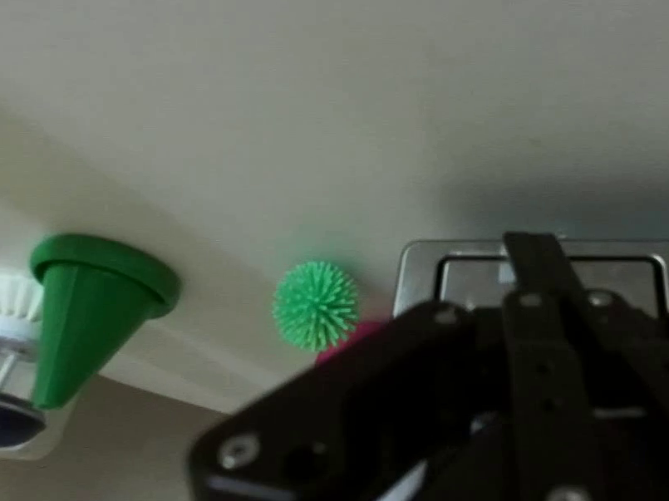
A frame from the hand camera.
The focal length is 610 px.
[request] Which would a vertical shutter slit moving right-to-left across the frame expose last, the green spiky ball at pixel (317, 315) or the green cone at pixel (110, 286)?
[reply] the green cone
[request] Imagine looking back at the camera from the far side of the scene. Would the green spiky ball at pixel (317, 315) be on your left or right compared to the green cone at pixel (110, 286)?
[reply] left
